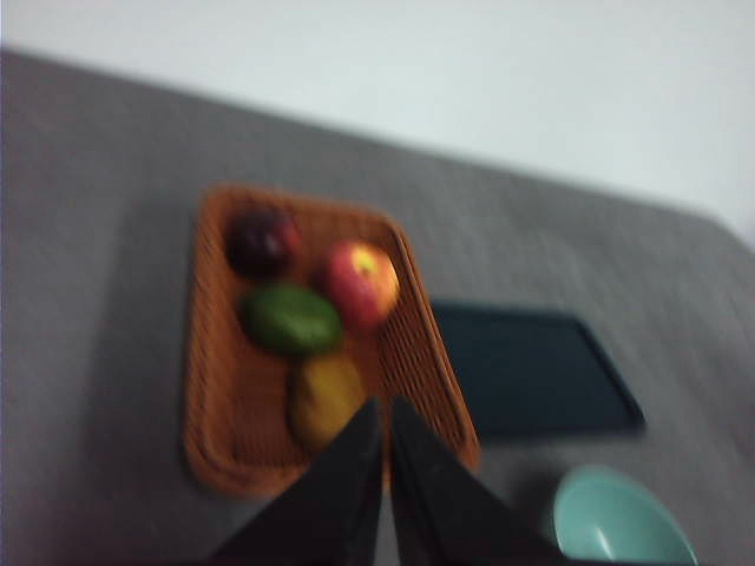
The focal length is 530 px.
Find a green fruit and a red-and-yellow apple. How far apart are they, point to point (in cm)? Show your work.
Green fruit: pixel (284, 317), depth ≈ 40.7 cm
Red-and-yellow apple: pixel (360, 282), depth ≈ 44.1 cm
Gap across the image ≈ 6.2 cm
Depth gap = 44.1 − 40.7 = 3.4 cm
Straight-line distance = √(gap across the image² + depth gap²) = √(6.2² + 3.4²) = 7.1 cm
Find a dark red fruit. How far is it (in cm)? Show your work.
Position in the image: (263, 238)
Edges: (227, 242), (300, 242)
Span in the image = 300 − 227 = 73 px
Real span ≈ 6.2 cm
Distance = focal length × real span ÷ span in the image = 530 × 6.2 ÷ 73 = 45.0 cm
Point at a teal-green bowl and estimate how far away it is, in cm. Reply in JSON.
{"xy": [609, 518], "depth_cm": 43.5}
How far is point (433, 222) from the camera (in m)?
0.70
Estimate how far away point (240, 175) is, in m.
0.61
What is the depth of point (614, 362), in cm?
62.4
